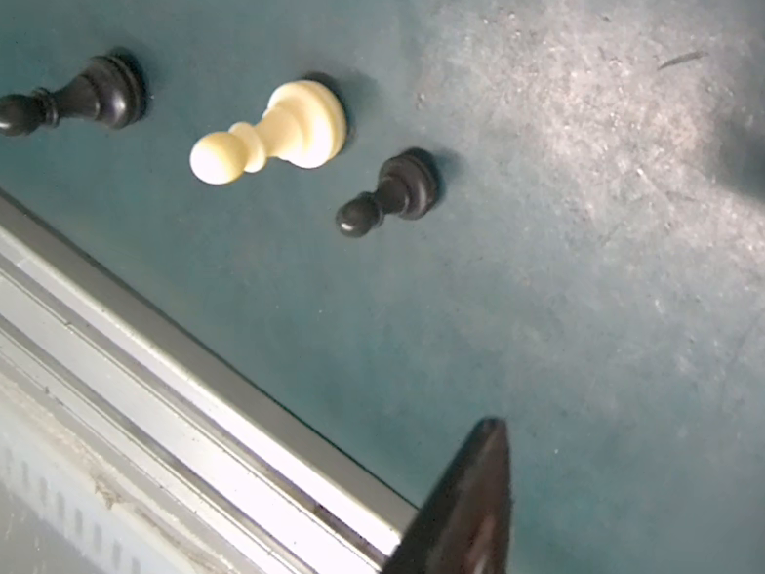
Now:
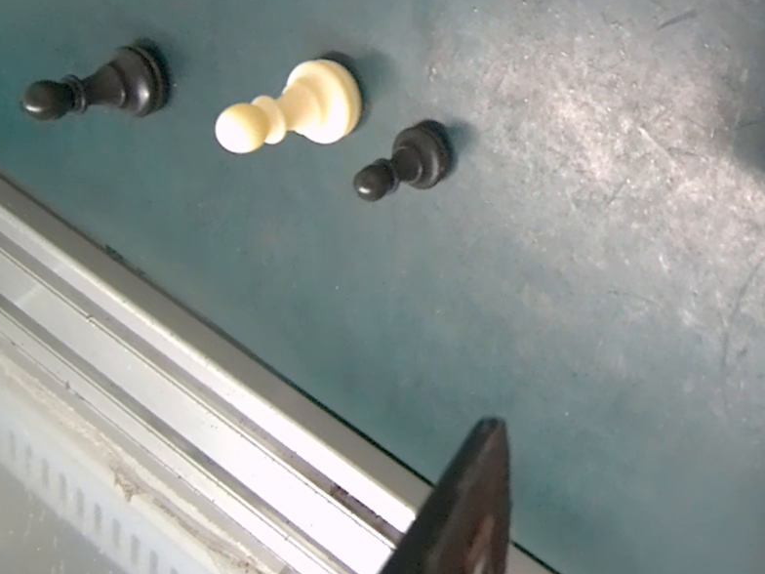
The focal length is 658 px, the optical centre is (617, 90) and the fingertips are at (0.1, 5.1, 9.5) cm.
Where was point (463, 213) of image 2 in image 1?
[451, 245]
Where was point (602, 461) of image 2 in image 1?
[592, 499]
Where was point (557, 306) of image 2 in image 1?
[548, 343]
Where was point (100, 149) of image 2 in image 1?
[77, 156]
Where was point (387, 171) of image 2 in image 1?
[371, 205]
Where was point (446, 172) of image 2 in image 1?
[434, 203]
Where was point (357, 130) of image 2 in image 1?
[342, 153]
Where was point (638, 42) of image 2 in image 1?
[638, 81]
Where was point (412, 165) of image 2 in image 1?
[398, 197]
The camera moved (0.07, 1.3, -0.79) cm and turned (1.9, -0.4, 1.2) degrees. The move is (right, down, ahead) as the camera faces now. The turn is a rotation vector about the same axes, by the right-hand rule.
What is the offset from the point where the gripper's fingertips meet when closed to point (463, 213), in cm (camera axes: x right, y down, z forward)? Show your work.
In image 1: (451, 245)
Lens distortion: small
Without the rotation = (451, 245) rotated by (-1.9, 0.4, -1.2) degrees = (458, 271)
Disparity in y = 271 - 213 = 58 px
Pixels from centre = 271 - 90 = 181 px
Depth = (focal length × move down - pixels from centre × move ahead) / disparity = (658 × 1.3 - 181 × (-0.79)) / 58 = (855.4 - (-142.99)) / 58 = 998.39 / 58 = 17.2 cm
Right of the camera ≈ -4.0 cm
Down from the camera ≈ 3.0 cm
Offset = (right, down, depth) - fingertips = (-4.0, 3.0, 17.2) - (0.1, 5.1, 9.5) = (-4.1, -2.1, 7.7) cm
Between the fingers? no
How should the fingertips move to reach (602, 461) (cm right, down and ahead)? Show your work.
In image 1: (592, 499)
Lens distortion: small
Without the rotation = (592, 499) rotated by (-1.9, 0.4, -1.2) degrees = (605, 530)
Disparity in y = 530 - 461 = 69 px
Pixels from centre = 530 - 90 = 440 px
Depth = (focal length × move down - pixels from centre × move ahead) / disparity = (658 × 1.3 - 440 × (-0.79)) / 69 = (855.4 - (-347.6)) / 69 = 1203 / 69 = 17.4 cm
Right of the camera ≈ -0.4 cm
Down from the camera ≈ 9.2 cm
Offset = (right, down, depth) - fingertips = (-0.4, 9.2, 17.4) - (0.1, 5.1, 9.5) = (-0.5, 4.1, 7.9) cm
Between the fingers? no
